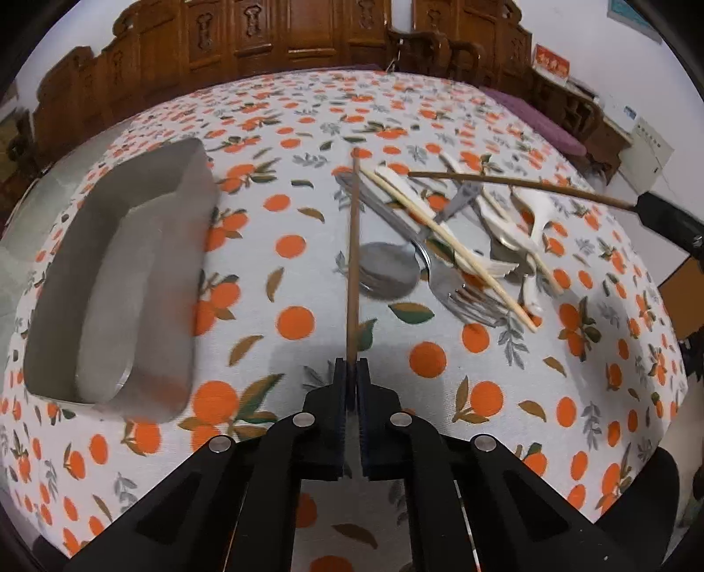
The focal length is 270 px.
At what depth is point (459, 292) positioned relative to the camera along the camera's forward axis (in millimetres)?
164

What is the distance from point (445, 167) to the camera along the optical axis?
240 millimetres

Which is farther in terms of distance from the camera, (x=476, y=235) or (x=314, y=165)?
(x=314, y=165)

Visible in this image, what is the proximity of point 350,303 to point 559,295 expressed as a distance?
16.7cm

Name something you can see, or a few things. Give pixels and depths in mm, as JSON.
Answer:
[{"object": "steel utensil tray", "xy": [118, 282], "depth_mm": 154}, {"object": "dark brown chopstick", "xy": [353, 246], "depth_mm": 172}, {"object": "steel spoon", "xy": [387, 268], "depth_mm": 169}, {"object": "steel fork", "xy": [457, 290], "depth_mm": 165}, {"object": "orange-print cloth", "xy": [291, 79], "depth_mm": 409}]

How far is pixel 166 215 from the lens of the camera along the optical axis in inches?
4.63

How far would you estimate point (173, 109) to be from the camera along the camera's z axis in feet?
1.187

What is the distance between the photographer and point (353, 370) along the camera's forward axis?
0.415 ft

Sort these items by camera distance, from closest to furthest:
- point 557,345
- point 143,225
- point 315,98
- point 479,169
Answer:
1. point 557,345
2. point 143,225
3. point 479,169
4. point 315,98

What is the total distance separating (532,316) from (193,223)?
0.782 feet

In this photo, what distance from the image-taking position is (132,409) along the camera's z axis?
3.40 inches

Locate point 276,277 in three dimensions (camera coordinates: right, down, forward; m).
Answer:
(-0.046, -0.014, 0.164)

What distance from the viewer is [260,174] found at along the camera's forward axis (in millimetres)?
219

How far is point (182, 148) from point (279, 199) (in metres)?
0.102

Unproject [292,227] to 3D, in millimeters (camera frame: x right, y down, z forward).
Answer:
(-42, -52, 186)

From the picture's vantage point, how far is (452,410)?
0.420 feet

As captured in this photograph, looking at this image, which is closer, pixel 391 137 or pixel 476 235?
pixel 476 235

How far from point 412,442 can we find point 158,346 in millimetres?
113
